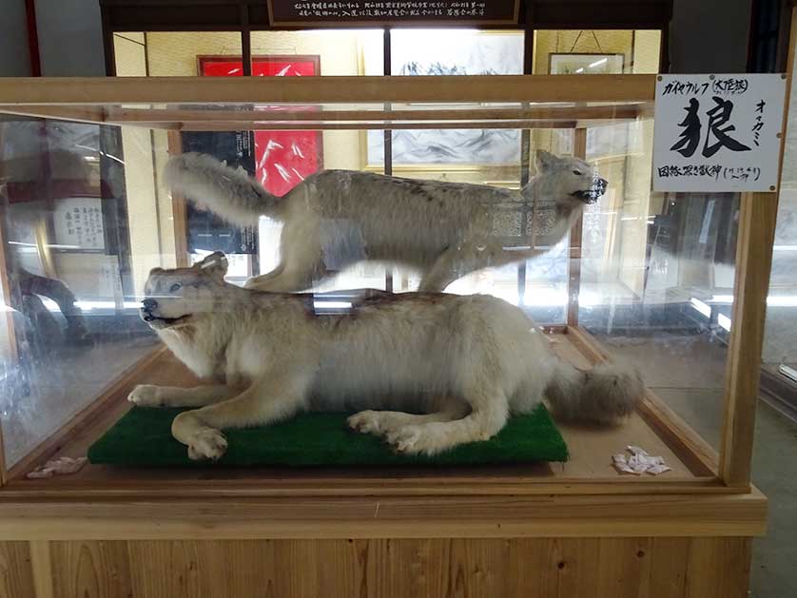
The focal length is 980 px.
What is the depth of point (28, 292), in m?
2.730
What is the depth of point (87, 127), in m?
2.795
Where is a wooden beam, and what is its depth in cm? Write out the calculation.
Pixel: (371, 113)
Edges: (24, 108), (642, 108)
Size in pixels = 642 - 24 = 618 px
Actual size: about 165.2 cm
Distance = focal length * actual size / size in pixels = 980 * 165.2 / 618 = 262.0 cm
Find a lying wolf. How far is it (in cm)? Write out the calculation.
Pixel: (360, 363)
Edges: (144, 318), (642, 390)
Size in pixels = sqrt((642 - 144)^2 + (390 - 318)^2) = 503 px
Actual size: about 134.7 cm
Distance = focal length * actual size / size in pixels = 980 * 134.7 / 503 = 262.4 cm
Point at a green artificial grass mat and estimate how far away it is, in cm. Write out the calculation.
Pixel: (313, 443)
Edges: (96, 443), (564, 443)
Size in pixels = 564 - 96 = 468 px
Actual size: about 120.8 cm
Distance = focal length * actual size / size in pixels = 980 * 120.8 / 468 = 253.0 cm
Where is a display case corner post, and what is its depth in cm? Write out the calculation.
Pixel: (748, 332)
Edges: (733, 486), (759, 192)
Size in pixels = sqrt((759 - 733)^2 + (486 - 192)^2) = 295 px
Actual size: about 71.6 cm
Distance = focal length * actual size / size in pixels = 980 * 71.6 / 295 = 237.9 cm
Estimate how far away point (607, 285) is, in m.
3.112
